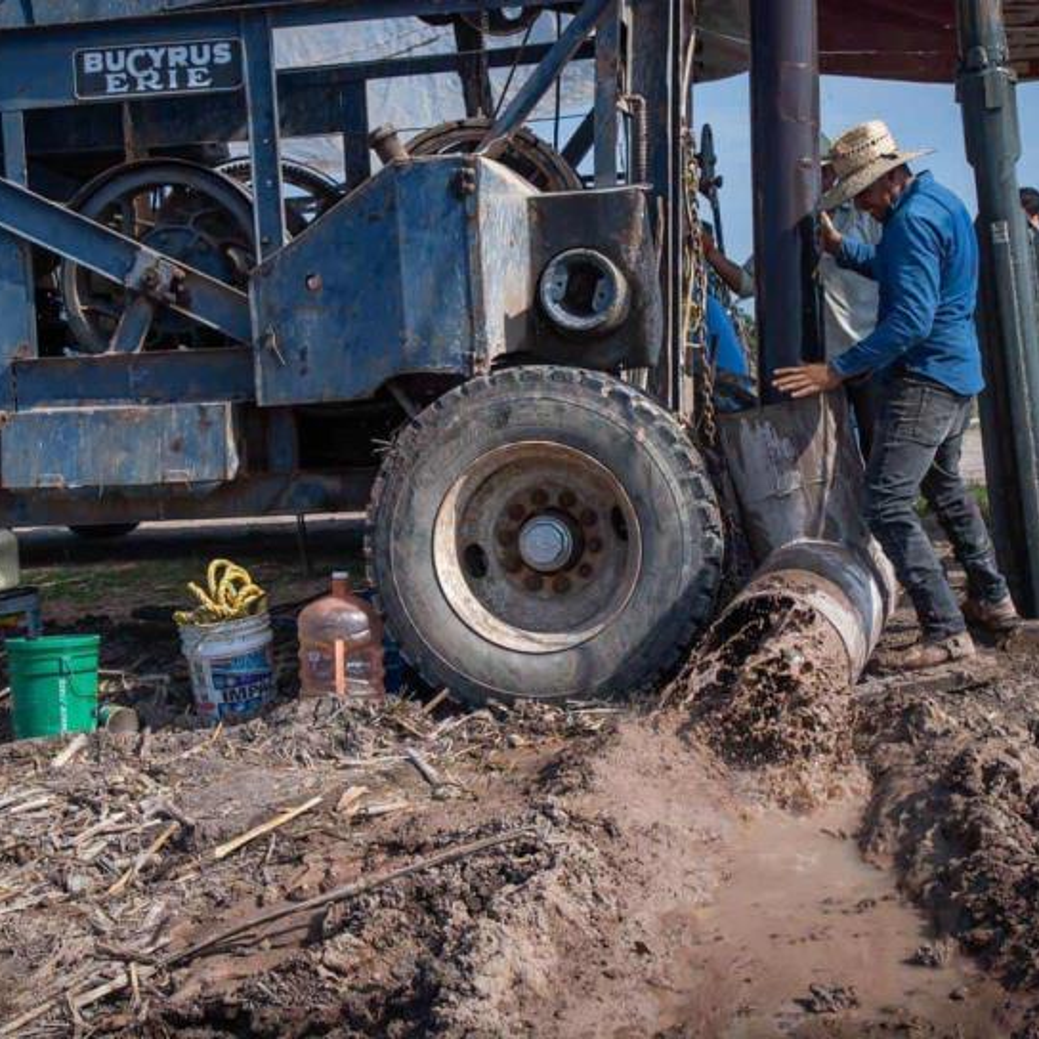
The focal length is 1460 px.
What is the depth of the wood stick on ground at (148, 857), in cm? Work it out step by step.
Endpoints: (180, 821), (108, 896)
True size: about 30.4 cm
Size in the image = sqrt((180 - 108)^2 + (896 - 821)^2) = 104 px
Distance from the camera = focal length * true size / size in the image = 1460 * 30.4 / 104 = 426.8 cm
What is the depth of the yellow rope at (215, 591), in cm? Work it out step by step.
Endpoints: (176, 611), (265, 611)
True size: about 34.7 cm
Size in the image = 265 - 176 = 89 px
Distance from the camera = focal length * true size / size in the image = 1460 * 34.7 / 89 = 569.2 cm
